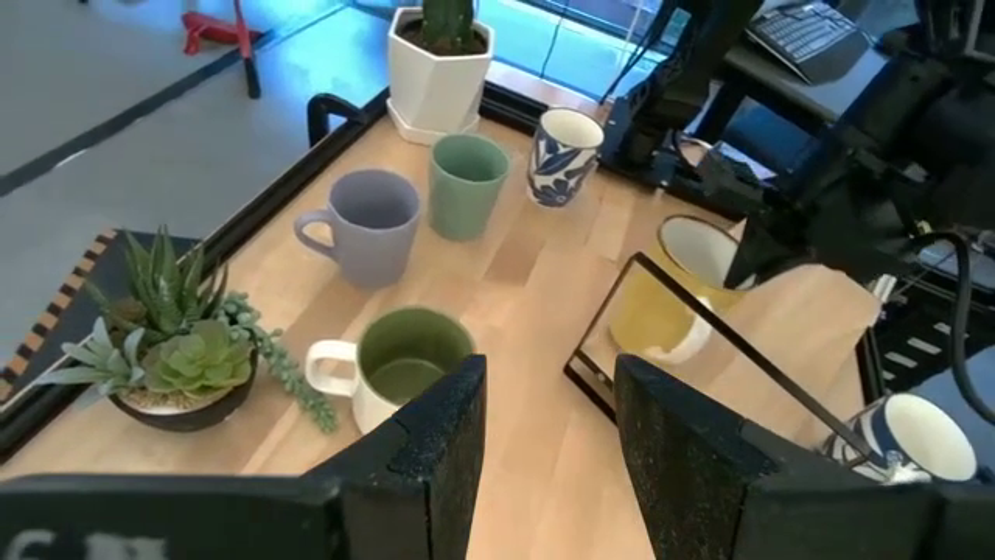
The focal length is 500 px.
Suppose a radar at the camera lens pinged once. Would the echo off the leafy plant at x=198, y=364 arrive after the echo off the blue-rimmed white mug at x=568, y=139?
No
Which direction would be a mistaken instruction for sliding from the blue-rimmed white mug at x=568, y=139 over to the leafy plant in this image, right or left?
Right
In a depth map where nearer surfaces are rendered brighter, which of the yellow mug at x=658, y=332 or the blue-rimmed white mug at x=568, y=139 would appear brighter?
The yellow mug
Suppose the yellow mug at x=658, y=332 gets flicked horizontally so it leaves the picture as soon as possible. Does it go left or right?
Right
Suppose a tracker confused the two and placed the yellow mug at x=658, y=332 at the leafy plant's location. In the image, is its error toward the left or right?
Left
